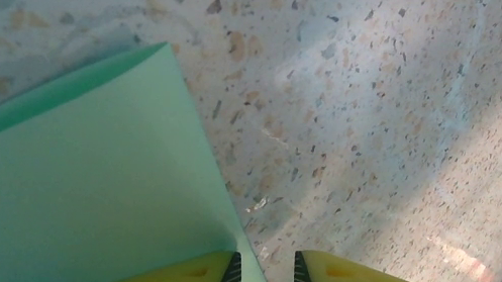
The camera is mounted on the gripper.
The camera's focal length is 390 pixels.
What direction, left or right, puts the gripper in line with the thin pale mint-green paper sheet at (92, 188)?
left
